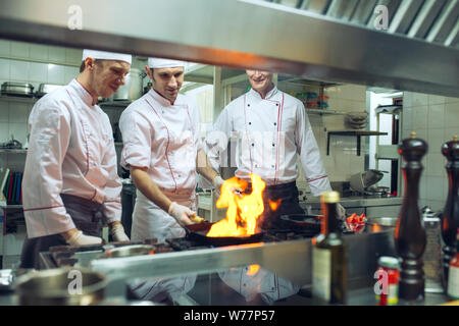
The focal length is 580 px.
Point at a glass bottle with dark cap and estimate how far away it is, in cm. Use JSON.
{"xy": [329, 255], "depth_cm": 146.1}
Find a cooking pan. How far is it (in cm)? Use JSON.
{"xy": [217, 240], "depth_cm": 184.7}
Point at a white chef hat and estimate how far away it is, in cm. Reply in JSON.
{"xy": [106, 55], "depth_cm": 246.9}
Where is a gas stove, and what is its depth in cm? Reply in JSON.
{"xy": [163, 248], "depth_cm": 182.8}
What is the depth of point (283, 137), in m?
3.402
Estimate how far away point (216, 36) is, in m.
1.401
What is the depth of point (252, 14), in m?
1.432
